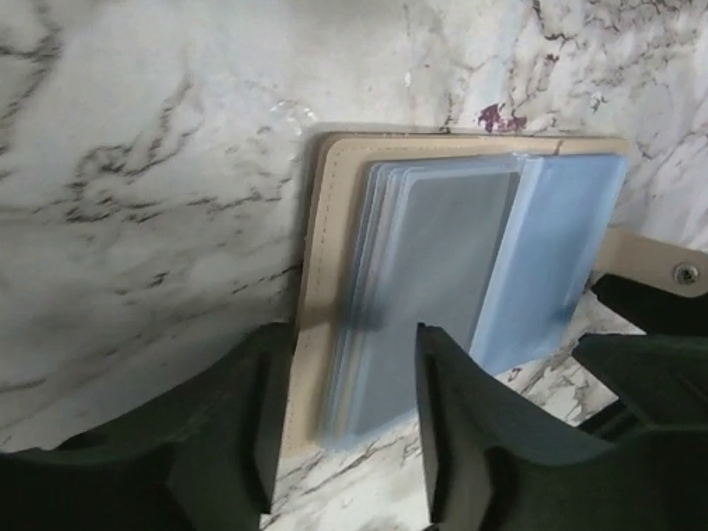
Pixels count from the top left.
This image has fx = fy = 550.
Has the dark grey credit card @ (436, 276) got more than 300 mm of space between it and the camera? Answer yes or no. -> No.
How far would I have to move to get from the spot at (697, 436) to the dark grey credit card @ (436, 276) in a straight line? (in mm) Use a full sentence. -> The spot at (697, 436) and the dark grey credit card @ (436, 276) are 139 mm apart.
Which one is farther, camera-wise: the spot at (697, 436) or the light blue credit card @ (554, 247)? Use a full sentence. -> As for the spot at (697, 436) and the light blue credit card @ (554, 247), the farther away is the light blue credit card @ (554, 247).
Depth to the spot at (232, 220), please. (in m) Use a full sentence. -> The estimated depth of the spot at (232, 220) from the camera is 0.129 m.
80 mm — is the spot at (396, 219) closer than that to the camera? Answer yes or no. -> No.
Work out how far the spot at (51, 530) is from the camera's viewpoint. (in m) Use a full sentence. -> The spot at (51, 530) lies at roughly 0.048 m from the camera.
